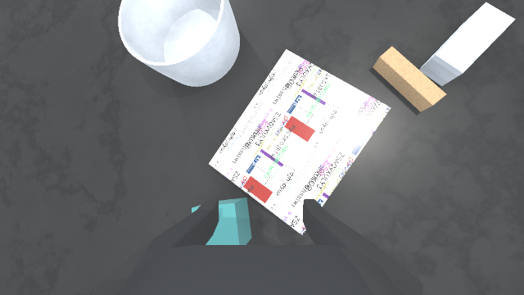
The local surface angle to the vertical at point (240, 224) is 2 deg.
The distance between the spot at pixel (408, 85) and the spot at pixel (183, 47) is 303 millimetres.
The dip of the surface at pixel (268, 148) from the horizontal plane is 0 deg.
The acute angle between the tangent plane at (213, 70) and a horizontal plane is 85 deg.
